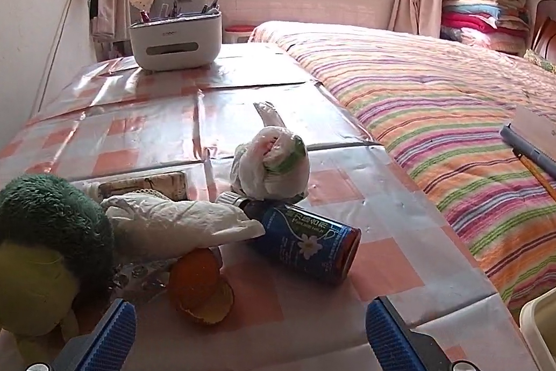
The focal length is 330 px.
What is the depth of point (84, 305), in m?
0.211
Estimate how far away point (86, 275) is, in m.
0.187
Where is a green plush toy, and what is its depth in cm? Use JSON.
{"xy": [40, 251], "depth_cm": 16.1}
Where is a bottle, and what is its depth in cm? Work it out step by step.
Position in the image: (312, 244)
Edge pixels: (274, 260), (293, 205)
Size in the image = √((293 − 274)² + (260 − 205)²) = 58 px
Actual size ≈ 4.0 cm
Depth = focal length × actual size / size in the image = 330 × 4.0 / 58 = 22.8 cm
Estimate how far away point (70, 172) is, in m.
0.366
